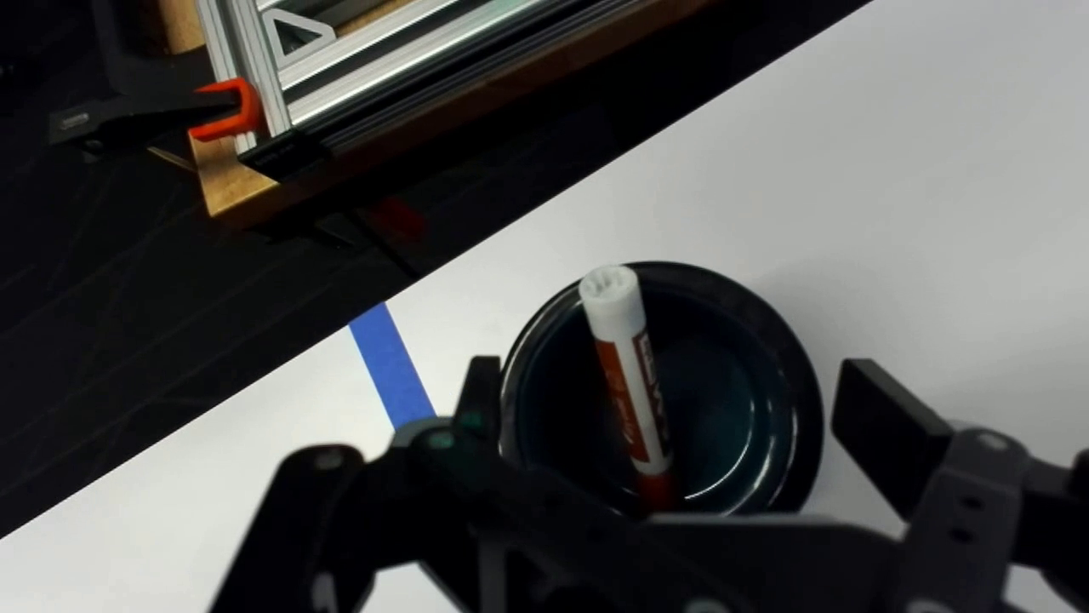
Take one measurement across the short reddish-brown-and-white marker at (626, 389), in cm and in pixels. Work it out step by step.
Physical size ≈ 1.6 cm
Endpoints: (609, 393), (656, 383)
Apparent size = √((656 − 609)² + (393 − 383)²) = 48 px
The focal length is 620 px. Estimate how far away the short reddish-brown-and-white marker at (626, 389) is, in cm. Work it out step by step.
Depth = focal length × physical size / apparent size = 620 × 1.6 / 48 = 20.7 cm
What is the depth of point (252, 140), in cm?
34.2
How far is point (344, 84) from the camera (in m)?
0.331
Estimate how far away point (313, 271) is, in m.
1.231
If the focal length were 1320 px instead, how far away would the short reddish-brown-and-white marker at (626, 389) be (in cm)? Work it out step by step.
Depth = focal length × physical size / apparent size = 1320 × 1.6 / 48 = 44.0 cm
